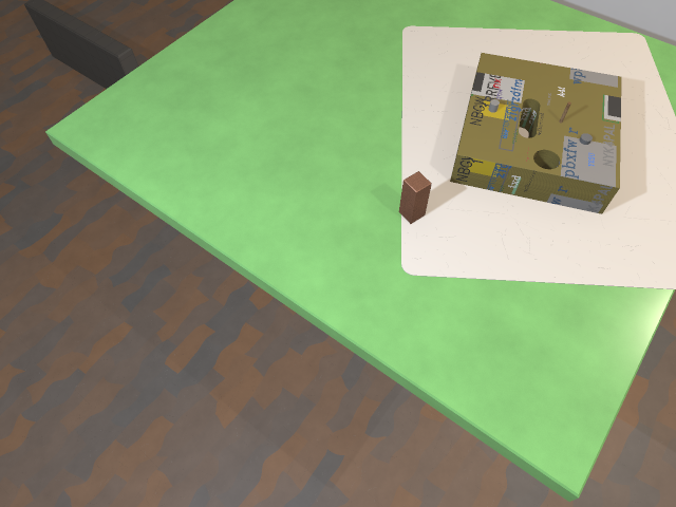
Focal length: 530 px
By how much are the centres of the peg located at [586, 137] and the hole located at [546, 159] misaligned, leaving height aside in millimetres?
62 mm.
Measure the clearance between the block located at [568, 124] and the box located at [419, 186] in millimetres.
63 mm.
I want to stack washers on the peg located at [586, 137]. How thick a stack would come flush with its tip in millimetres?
6 mm.
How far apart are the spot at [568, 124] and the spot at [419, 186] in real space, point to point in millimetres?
231 mm.
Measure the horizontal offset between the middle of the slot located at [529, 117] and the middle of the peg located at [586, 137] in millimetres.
74 mm.
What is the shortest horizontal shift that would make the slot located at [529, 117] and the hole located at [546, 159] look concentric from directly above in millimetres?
72 mm.
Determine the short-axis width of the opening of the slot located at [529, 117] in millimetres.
22 mm.
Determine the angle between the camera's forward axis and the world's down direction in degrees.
32°.
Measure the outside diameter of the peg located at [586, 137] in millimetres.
14 mm.
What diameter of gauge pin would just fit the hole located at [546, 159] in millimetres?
32 mm.
